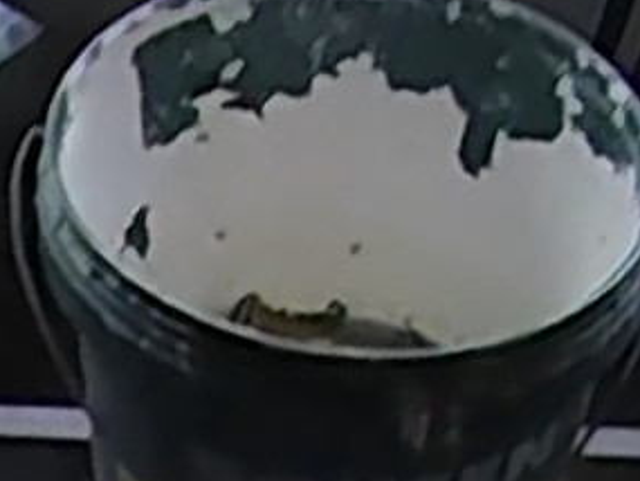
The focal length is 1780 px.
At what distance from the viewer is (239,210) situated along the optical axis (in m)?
1.041

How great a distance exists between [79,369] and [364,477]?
0.500 feet

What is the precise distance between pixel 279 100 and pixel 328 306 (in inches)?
5.96

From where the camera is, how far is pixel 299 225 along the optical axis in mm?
1053

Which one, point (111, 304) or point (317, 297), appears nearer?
point (111, 304)

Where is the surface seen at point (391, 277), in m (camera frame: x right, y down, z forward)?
(0.043, 0.022, 1.065)

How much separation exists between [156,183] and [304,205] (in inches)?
3.62

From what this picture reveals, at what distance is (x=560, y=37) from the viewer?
2.963ft

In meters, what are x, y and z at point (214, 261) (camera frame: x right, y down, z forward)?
(-0.063, 0.013, 1.067)

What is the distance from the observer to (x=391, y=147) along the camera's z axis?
39.69 inches

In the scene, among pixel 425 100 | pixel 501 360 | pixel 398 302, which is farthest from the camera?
pixel 398 302

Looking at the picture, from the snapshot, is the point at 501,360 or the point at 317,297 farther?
the point at 317,297

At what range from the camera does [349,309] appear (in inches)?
42.94

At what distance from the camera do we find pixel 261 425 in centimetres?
80.2

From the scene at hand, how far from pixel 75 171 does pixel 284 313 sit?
0.187 metres

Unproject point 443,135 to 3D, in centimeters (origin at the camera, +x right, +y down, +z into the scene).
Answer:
(6.8, -5.8, 98.9)

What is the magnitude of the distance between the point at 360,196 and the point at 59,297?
0.253m

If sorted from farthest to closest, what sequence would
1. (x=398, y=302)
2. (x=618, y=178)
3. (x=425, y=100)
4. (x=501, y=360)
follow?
(x=398, y=302), (x=425, y=100), (x=618, y=178), (x=501, y=360)

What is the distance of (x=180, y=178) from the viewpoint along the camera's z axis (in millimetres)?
1024

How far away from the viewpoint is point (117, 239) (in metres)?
0.979

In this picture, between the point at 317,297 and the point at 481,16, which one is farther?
the point at 317,297

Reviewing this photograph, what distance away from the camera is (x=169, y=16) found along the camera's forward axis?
942mm

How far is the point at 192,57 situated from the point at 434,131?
13.9cm
